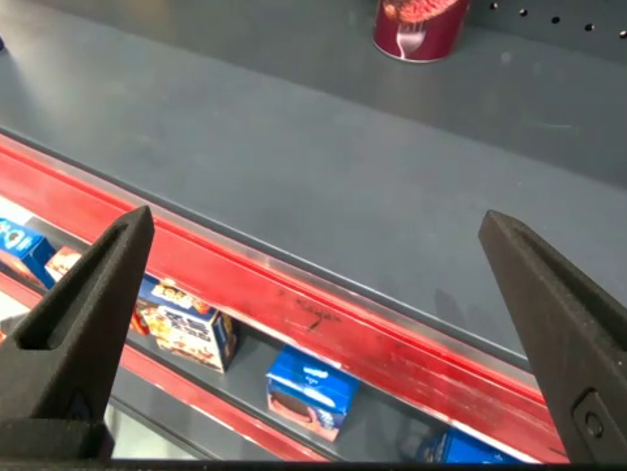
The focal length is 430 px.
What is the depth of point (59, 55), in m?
0.355
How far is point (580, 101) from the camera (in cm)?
33.6
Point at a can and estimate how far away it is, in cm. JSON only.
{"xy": [417, 24], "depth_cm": 33.3}
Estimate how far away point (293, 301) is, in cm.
26.6
